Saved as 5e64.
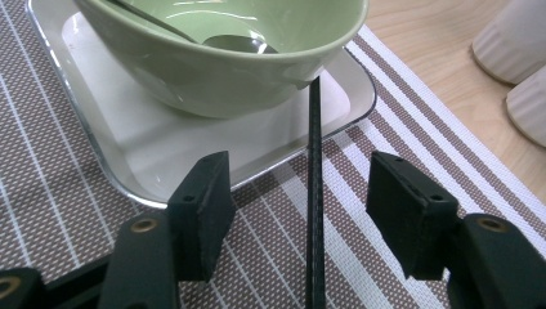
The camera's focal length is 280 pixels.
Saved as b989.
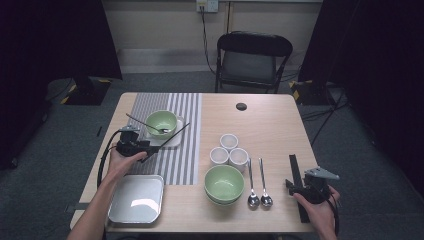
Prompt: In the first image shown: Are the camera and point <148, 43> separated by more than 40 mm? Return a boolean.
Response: true

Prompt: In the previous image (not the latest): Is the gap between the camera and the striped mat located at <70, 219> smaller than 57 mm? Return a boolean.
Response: false

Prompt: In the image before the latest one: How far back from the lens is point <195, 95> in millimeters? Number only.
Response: 104

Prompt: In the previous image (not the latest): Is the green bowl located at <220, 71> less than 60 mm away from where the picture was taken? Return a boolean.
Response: false

